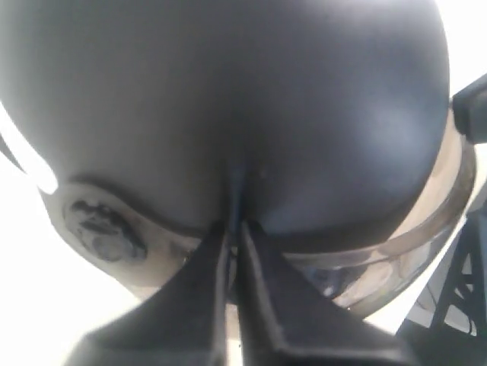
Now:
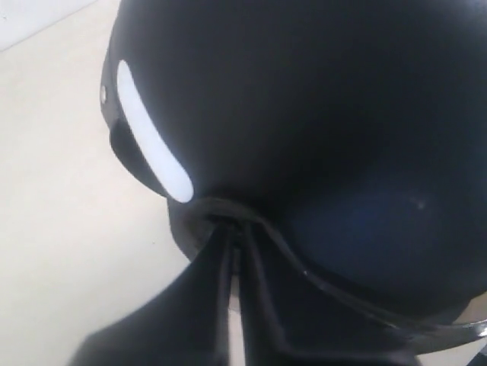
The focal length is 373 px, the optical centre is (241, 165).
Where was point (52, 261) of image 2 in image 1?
out of view
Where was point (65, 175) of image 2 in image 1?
out of view
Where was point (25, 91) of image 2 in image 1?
out of view
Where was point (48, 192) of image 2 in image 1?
out of view
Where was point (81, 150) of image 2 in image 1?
out of view
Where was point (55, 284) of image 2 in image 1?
out of view
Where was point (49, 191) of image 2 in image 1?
out of view
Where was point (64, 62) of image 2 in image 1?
out of view
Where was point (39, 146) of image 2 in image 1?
out of view
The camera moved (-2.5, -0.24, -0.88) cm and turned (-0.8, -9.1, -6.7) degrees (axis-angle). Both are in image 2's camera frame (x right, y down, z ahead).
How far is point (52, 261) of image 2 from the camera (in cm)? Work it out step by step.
In image 1: out of view, so can't triangulate
Depth ~ 46.6 cm
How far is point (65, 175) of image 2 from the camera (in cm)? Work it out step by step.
In image 1: out of view, so can't triangulate
Depth ~ 50.4 cm
